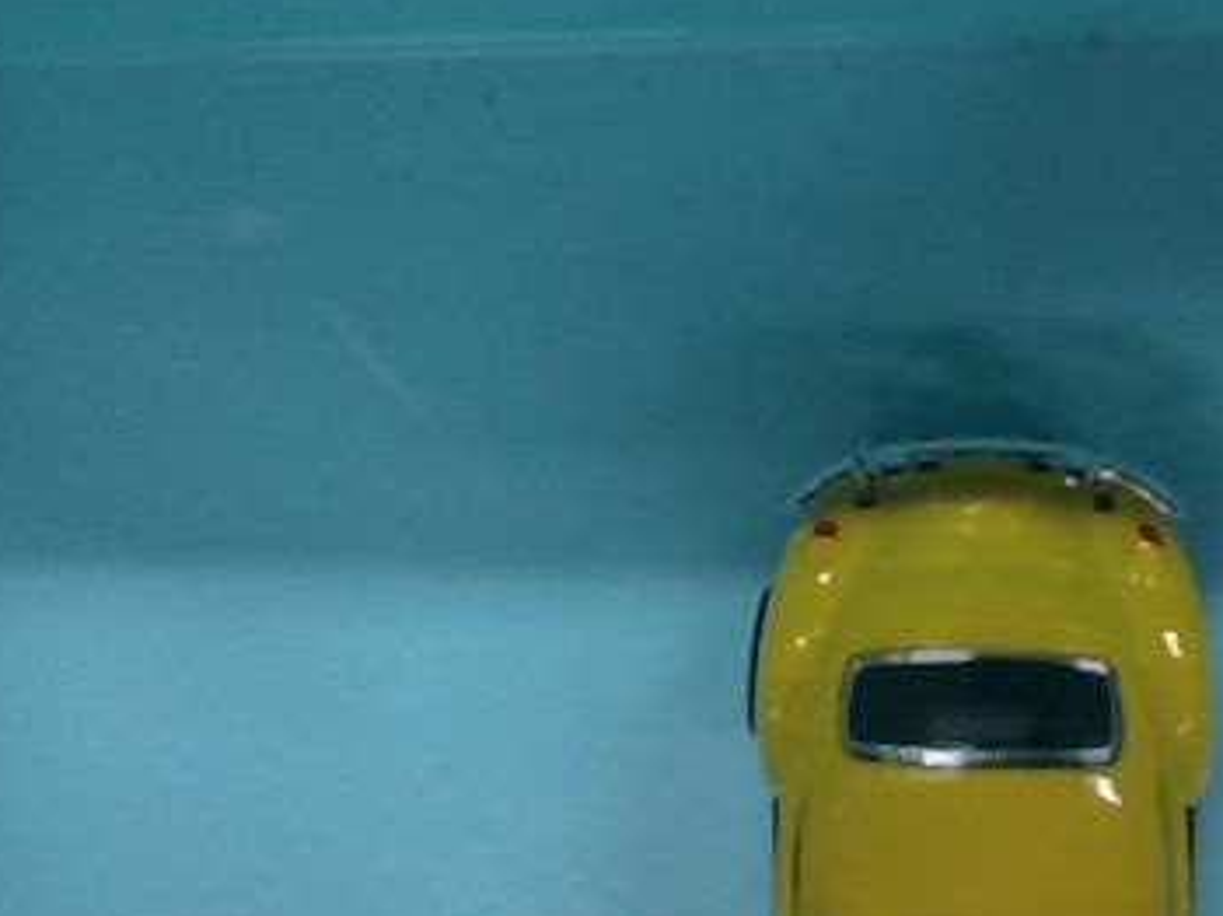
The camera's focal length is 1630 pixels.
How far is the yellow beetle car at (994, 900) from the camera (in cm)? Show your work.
Actual size ≈ 4.0 cm
Edges: (773, 900), (1189, 900)
Size in the image = 1189 - 773 = 416 px
Depth = focal length · actual size / size in the image = 1630 · 4.0 / 416 = 15.7 cm
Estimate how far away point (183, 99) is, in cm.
19.1
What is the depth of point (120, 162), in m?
0.192
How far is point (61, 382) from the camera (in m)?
0.196
